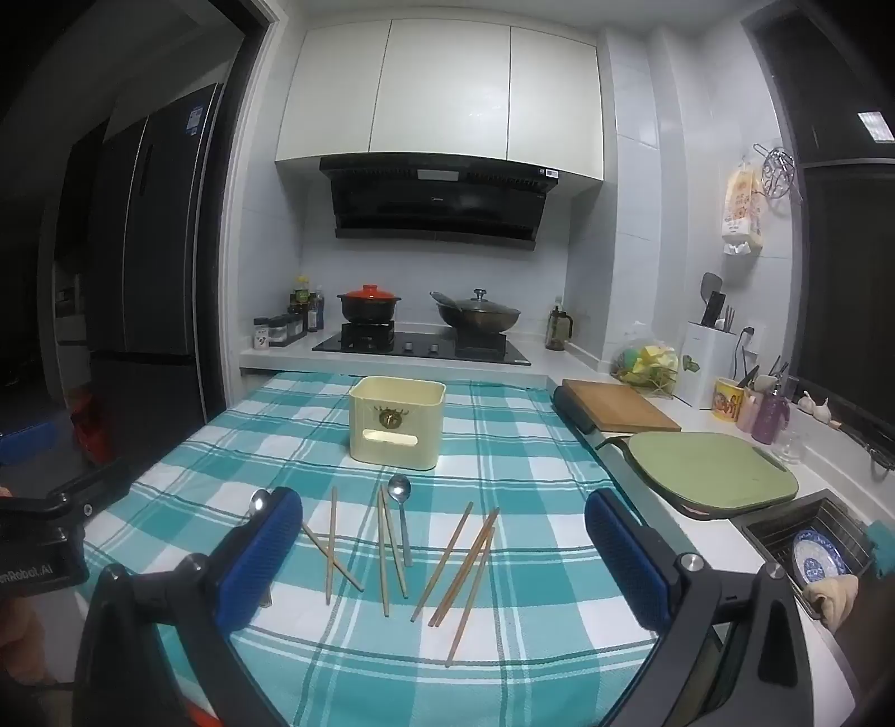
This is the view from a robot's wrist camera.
Prompt: Estimate depth: the small spoon at pixel (399, 485).
Response: It's 50.8 centimeters away.

Prompt: Could you tell me the width of the cream utensil box at pixel (396, 418)?
Response: I'd say 16.0 centimeters.

